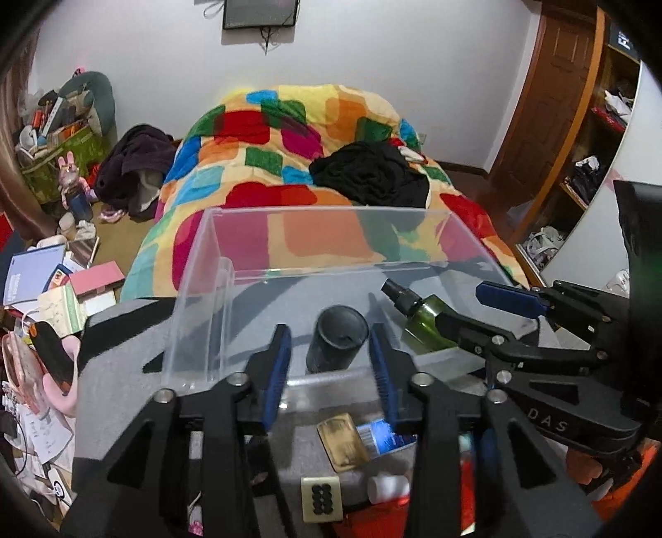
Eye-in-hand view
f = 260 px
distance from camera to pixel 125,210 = 63.5cm
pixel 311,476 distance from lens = 12.8cm
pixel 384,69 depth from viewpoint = 125.9cm
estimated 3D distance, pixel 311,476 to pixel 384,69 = 185.4cm
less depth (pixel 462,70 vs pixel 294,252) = pixel 294,252
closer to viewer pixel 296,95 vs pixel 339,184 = pixel 339,184
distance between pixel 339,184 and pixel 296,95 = 39.4cm
